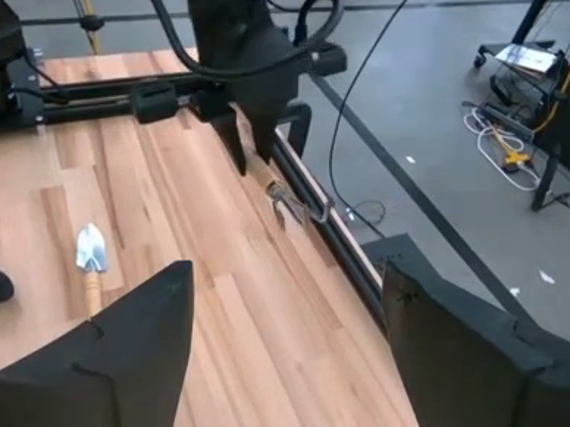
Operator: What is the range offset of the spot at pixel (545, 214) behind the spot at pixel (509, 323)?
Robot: 2.04 meters
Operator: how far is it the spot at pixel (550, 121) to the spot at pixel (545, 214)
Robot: 0.52 meters
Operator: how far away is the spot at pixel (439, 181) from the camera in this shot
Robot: 2.15 meters
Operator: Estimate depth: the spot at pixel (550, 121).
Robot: 2.34 meters
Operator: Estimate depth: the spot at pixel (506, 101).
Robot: 2.68 meters
